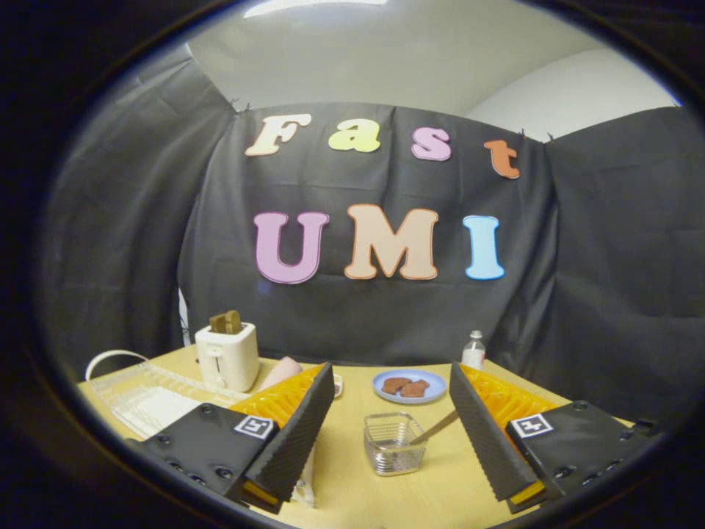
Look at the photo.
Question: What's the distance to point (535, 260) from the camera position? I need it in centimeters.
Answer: 93.0 cm.

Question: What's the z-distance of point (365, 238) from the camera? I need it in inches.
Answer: 37.6 in.

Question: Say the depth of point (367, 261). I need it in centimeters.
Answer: 94.8 cm.

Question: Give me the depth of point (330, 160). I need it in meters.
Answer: 0.980 m.

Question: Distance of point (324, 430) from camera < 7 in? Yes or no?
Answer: No.

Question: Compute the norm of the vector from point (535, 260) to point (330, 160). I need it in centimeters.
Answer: 112.0 cm.

